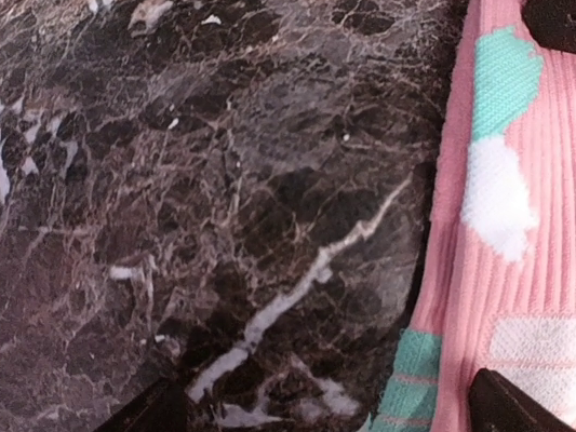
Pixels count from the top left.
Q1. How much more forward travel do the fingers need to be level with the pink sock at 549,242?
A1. Looks like 1.9 cm.

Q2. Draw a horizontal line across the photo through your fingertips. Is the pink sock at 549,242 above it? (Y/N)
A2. Y.

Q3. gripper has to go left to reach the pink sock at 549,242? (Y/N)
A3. N

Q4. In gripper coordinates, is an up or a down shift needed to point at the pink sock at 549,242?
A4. Go up.

